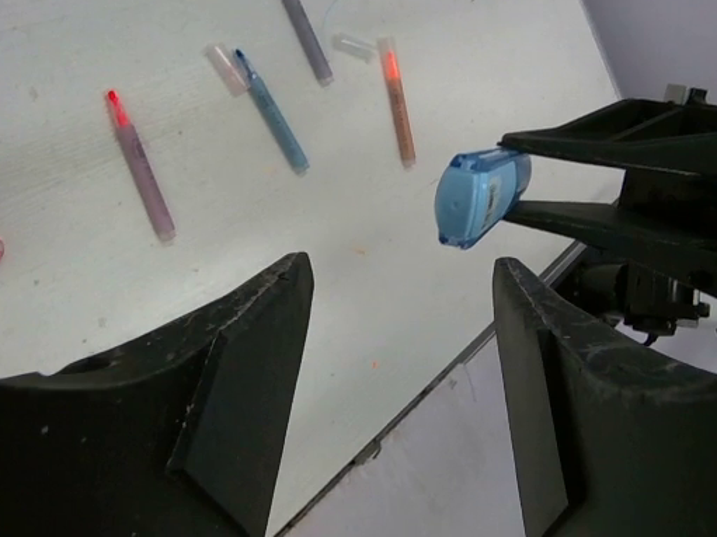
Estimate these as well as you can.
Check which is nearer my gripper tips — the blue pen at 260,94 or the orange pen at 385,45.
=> Go with the blue pen.
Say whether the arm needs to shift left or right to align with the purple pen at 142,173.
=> Pretty sure it's left.
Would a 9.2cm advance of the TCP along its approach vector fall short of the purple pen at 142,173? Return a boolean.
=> true
